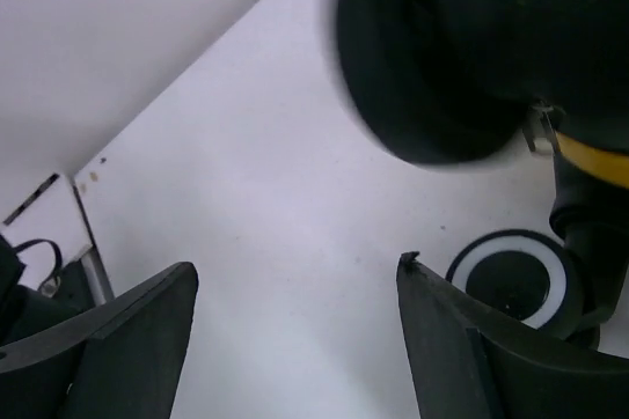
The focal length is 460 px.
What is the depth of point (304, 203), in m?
0.34
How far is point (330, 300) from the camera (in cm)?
28.2
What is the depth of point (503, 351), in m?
0.07
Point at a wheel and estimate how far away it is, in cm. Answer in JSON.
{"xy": [517, 271], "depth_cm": 18.4}
